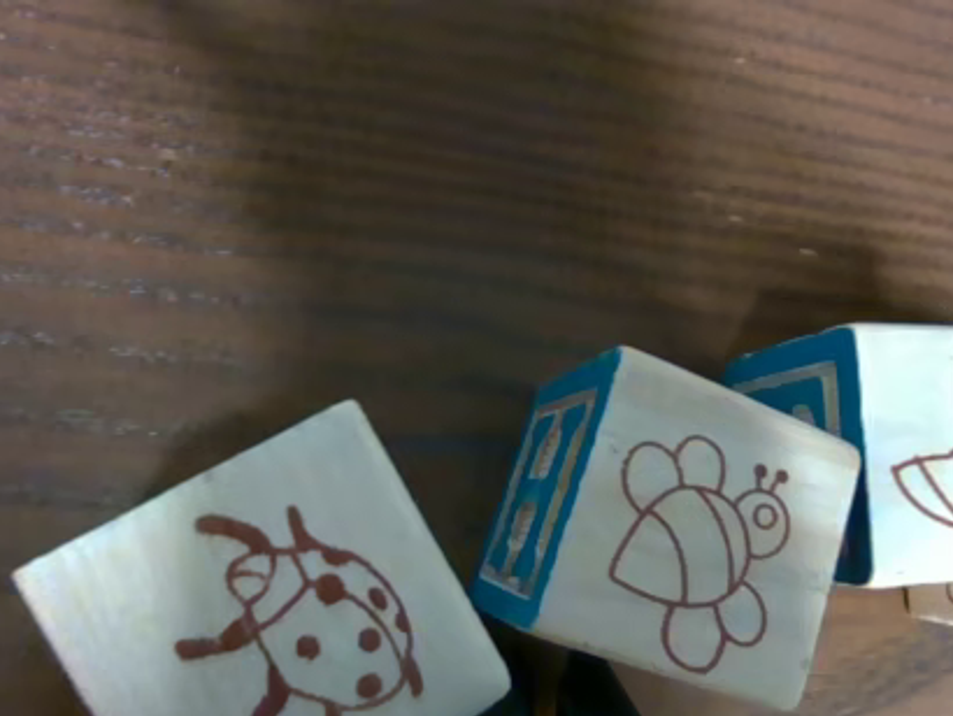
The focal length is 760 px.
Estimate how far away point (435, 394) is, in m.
0.099
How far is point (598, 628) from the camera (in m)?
0.072
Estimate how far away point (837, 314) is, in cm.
12.0
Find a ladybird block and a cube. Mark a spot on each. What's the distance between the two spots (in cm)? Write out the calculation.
Ladybird block: at (263, 628), depth ≈ 6.3 cm
Cube: at (665, 538), depth ≈ 7.4 cm
Offset across the image ≈ 3.6 cm
Depth offset = 7.4 − 6.3 = 1.1 cm
Straight-line distance = √(offset across the image² + depth offset²) = √(3.6² + 1.1²) = 3.8 cm
